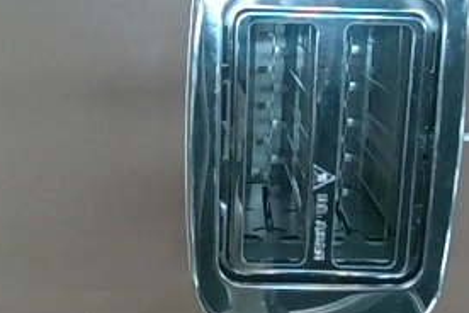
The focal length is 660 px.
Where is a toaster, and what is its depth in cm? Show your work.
Pixel: (330, 126)
Edges: (187, 129), (464, 129)
Size in the image = 464 - 187 = 277 px
Actual size ≈ 15.4 cm
Distance from the camera = focal length × actual size / size in the image = 660 × 15.4 / 277 = 36.7 cm
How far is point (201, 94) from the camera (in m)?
0.366
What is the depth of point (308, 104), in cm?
36.3
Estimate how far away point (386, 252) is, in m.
0.395
